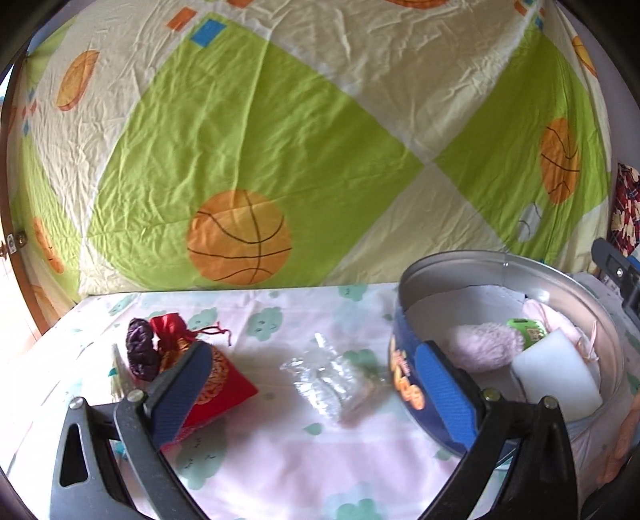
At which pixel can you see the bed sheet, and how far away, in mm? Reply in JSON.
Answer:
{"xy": [279, 459], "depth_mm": 138}

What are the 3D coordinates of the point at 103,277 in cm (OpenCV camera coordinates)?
(-42.0, 0.9, 35.7)

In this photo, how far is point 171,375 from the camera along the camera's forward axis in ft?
0.251

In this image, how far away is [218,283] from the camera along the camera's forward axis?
357 millimetres

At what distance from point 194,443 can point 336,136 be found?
327 millimetres

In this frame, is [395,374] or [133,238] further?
[133,238]

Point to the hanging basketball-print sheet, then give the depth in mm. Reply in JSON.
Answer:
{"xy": [279, 140], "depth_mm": 240}

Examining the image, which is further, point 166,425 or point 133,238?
point 133,238

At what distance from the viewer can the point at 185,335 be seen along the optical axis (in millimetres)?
202

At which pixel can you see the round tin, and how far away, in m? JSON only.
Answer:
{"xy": [407, 360], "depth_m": 0.161}

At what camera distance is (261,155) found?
0.248 metres

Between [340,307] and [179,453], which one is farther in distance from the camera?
[340,307]

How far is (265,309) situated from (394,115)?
29.5 centimetres

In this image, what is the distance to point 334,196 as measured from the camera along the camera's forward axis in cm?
28.0

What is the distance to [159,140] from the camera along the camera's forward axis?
23.4 centimetres

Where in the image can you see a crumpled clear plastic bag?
[324,376]

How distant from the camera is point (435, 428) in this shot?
13.0 cm

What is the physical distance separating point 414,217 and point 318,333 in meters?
0.198

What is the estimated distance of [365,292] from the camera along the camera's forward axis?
331 mm

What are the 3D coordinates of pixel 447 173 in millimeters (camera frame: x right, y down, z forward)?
(177, -132, 268)

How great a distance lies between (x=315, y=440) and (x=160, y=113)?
389 mm
